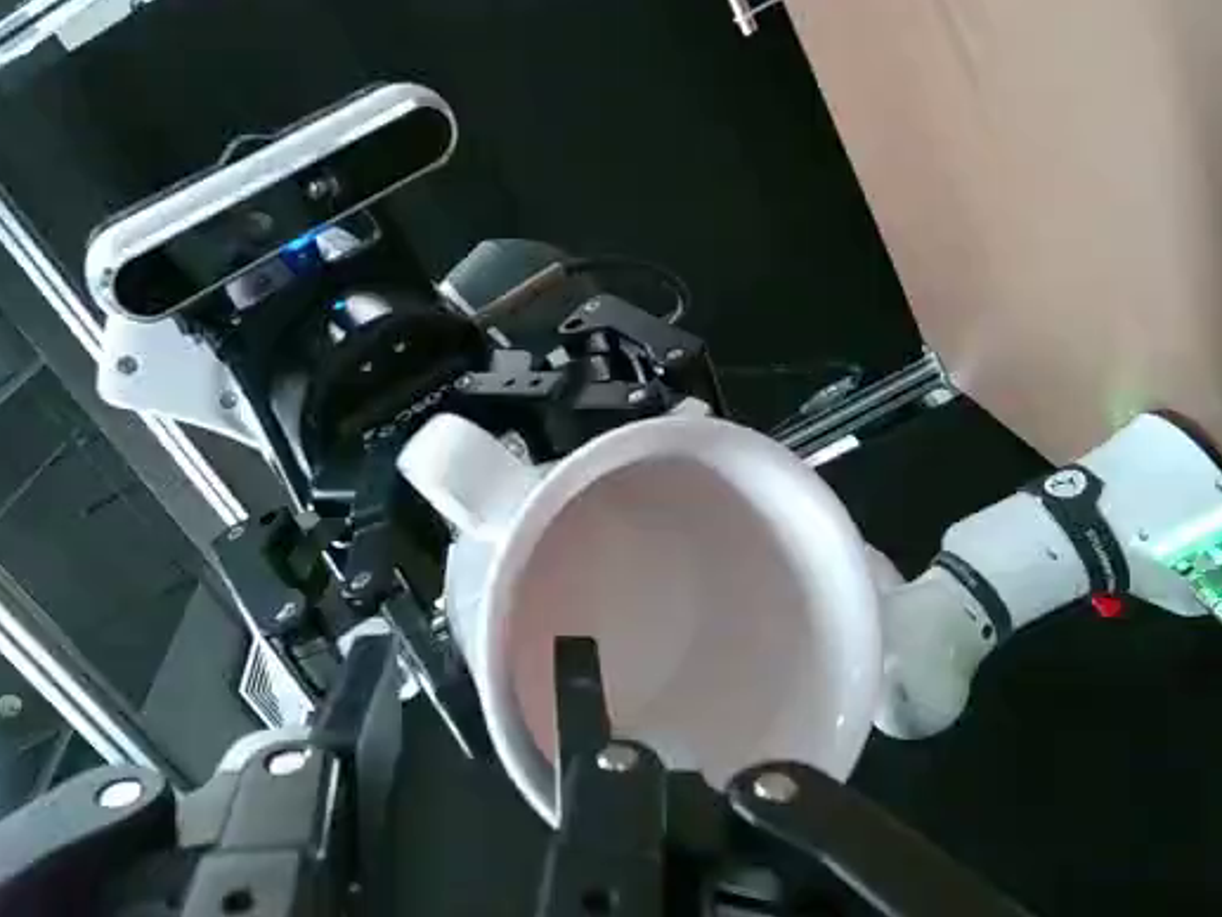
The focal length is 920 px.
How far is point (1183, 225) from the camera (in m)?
0.70
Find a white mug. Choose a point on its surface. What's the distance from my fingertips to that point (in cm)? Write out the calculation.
Where the fingertips would meet: pixel (477, 676), depth ≈ 15.6 cm
White mug: pixel (684, 542), depth ≈ 18.3 cm
Ahead = object depth - fingertip depth = 18.3 - 15.6 = 2.7 cm
Right of the fingertips ≈ 4.0 cm
Down from the fingertips ≈ -1.7 cm
Distance = √(ahead² + right² + down²) = √(2.7² + 4.0² + (-1.7)²) = 5.1 cm
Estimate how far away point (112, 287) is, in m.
0.22
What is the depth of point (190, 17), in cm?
131.9
